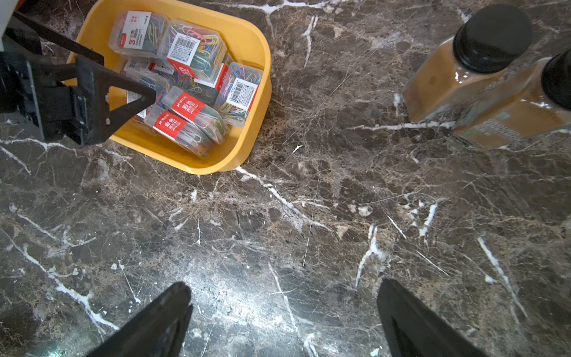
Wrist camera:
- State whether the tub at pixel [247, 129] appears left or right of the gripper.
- Left
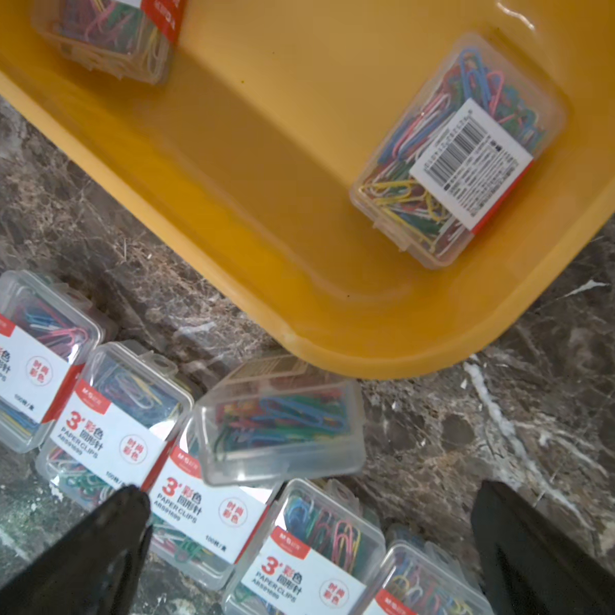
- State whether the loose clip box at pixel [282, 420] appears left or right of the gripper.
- Left
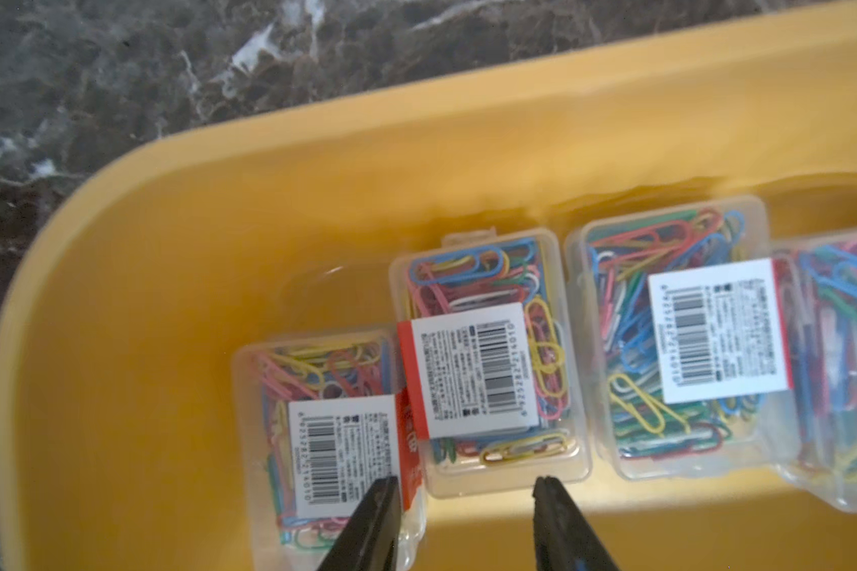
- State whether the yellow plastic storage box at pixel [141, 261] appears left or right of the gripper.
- Left
